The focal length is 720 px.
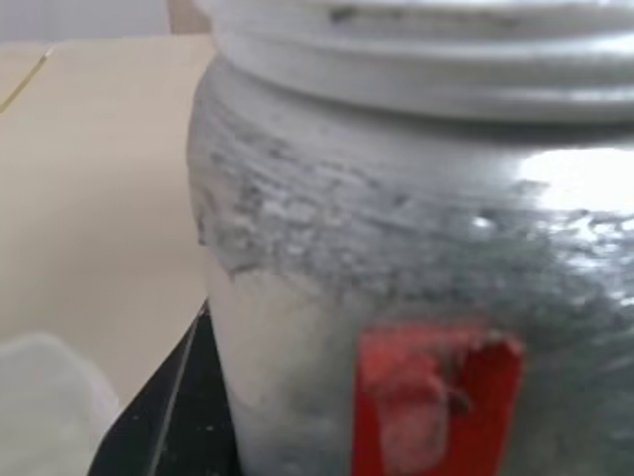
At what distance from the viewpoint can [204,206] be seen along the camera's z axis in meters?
0.060

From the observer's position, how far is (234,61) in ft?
0.195

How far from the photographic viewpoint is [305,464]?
57 mm

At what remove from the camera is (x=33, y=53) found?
666 mm

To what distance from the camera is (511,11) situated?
4.9 cm

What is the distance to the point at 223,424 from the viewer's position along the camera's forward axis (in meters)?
0.065

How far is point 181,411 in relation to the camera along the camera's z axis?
67mm

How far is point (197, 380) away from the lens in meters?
0.070
